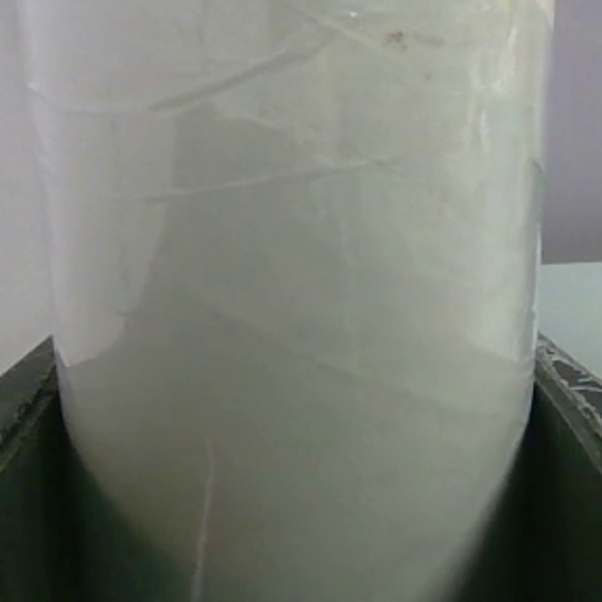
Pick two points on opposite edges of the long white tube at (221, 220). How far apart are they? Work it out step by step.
Actual size: about 5.0 cm
Edge pixels: (51, 220), (536, 220)
Apparent size = 536 - 51 = 485 px
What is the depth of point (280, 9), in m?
0.08
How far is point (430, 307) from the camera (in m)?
0.09
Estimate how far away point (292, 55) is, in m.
0.08
